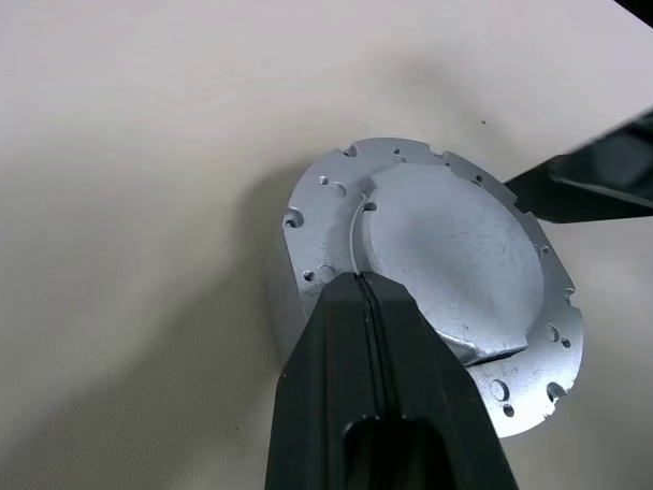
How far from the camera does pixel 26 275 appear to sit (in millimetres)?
103

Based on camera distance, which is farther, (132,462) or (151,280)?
(151,280)

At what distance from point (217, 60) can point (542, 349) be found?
0.150 m

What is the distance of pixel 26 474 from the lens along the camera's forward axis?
0.085 m

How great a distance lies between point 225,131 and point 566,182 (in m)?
0.111

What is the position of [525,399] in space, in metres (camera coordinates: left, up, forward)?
(-0.050, -0.039, 0.106)

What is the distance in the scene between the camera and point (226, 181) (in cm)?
13.8

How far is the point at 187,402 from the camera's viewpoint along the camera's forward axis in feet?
0.335

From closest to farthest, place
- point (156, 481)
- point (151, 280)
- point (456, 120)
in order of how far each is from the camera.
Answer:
point (156, 481), point (151, 280), point (456, 120)

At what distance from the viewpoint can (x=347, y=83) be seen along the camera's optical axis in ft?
0.609

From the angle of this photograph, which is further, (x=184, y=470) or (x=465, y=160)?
(x=465, y=160)

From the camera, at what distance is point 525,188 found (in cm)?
14.0

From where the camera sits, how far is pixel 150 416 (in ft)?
0.320

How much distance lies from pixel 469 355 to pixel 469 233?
0.035 m

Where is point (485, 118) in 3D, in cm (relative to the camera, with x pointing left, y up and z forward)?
(-7.9, 6.2, 21.0)

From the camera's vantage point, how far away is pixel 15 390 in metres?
0.091

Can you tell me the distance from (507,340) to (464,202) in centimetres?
4.2

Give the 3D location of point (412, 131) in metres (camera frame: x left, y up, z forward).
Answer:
(-0.037, 0.049, 0.185)

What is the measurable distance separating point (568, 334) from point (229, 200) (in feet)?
0.357

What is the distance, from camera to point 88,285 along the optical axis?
0.107 m

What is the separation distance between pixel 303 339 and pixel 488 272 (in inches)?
2.65

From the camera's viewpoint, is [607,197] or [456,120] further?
[456,120]

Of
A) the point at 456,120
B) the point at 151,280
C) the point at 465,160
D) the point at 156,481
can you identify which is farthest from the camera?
the point at 456,120
